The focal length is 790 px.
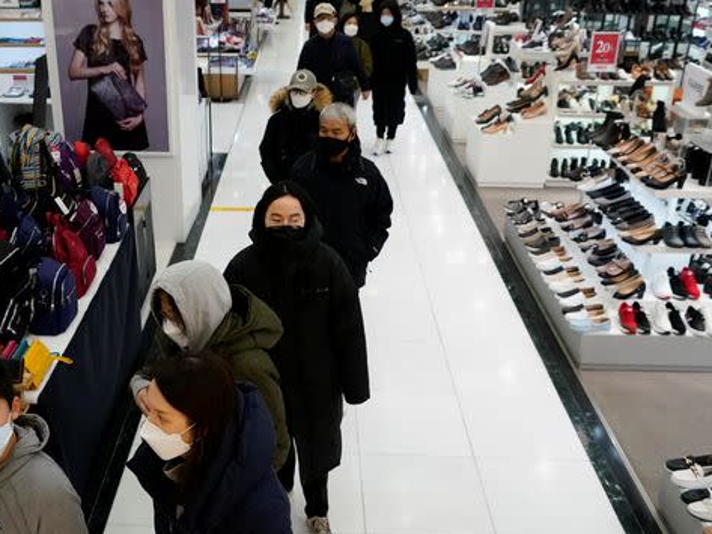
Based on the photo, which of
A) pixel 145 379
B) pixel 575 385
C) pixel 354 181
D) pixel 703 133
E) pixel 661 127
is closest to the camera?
pixel 145 379

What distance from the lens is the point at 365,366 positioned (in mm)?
3347

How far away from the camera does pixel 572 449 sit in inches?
178

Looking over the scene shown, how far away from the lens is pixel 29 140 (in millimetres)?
4412

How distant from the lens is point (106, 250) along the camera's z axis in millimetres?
4531

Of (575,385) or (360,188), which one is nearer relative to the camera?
(360,188)

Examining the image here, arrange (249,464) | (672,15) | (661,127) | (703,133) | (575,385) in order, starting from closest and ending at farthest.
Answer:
1. (249,464)
2. (575,385)
3. (703,133)
4. (661,127)
5. (672,15)

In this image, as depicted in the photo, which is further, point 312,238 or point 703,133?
point 703,133

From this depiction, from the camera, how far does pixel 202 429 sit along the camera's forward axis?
5.74 ft

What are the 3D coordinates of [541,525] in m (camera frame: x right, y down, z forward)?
(0.89, 1.25, 3.95)

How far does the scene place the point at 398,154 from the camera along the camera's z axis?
31.2ft

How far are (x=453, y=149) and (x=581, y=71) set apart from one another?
5.55ft

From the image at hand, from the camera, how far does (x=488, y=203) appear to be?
8.13 metres

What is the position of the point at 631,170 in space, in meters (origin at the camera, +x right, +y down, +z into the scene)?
(1.96, -0.70, 5.83)

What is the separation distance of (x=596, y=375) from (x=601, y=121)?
4.44 metres

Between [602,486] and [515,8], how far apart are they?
41.8 feet

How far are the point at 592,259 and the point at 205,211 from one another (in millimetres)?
3538

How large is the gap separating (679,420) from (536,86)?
185 inches

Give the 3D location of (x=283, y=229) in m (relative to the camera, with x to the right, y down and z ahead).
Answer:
(-0.28, -0.15, 3.02)

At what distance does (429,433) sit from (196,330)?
2342mm

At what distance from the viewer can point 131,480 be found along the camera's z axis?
4.01 metres

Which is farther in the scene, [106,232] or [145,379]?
[106,232]

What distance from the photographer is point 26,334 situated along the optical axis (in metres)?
3.51
